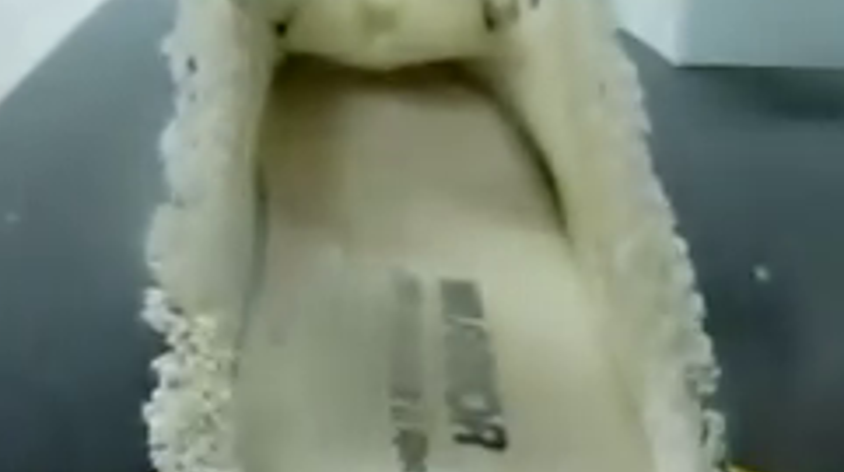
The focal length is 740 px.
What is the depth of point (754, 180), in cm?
26.0
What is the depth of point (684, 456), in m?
0.088
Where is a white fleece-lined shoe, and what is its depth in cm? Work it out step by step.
Location: (436, 424)
Opposite edges: (152, 315), (691, 283)
Size in the image = √((691 − 152)² + (315 − 283)²) = 540 px
Real size ≈ 7.4 cm
Depth = focal length × real size / size in the image = 740 × 7.4 / 540 = 10.1 cm
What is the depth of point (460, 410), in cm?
11.0
